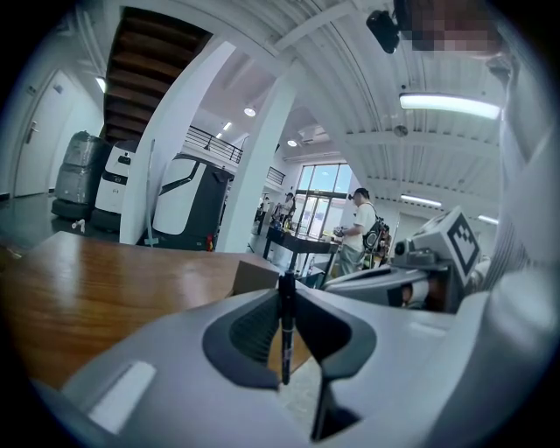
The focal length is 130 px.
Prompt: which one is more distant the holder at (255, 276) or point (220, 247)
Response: Looks like point (220, 247).

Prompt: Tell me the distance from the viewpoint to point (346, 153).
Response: Roughly 2.320 meters from the viewpoint.

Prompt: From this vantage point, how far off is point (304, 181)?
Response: 6.857 meters, roughly.

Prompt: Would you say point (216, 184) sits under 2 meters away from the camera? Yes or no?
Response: Yes

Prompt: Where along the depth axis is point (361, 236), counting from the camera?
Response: 1.402 meters.

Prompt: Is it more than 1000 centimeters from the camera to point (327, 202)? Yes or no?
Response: No

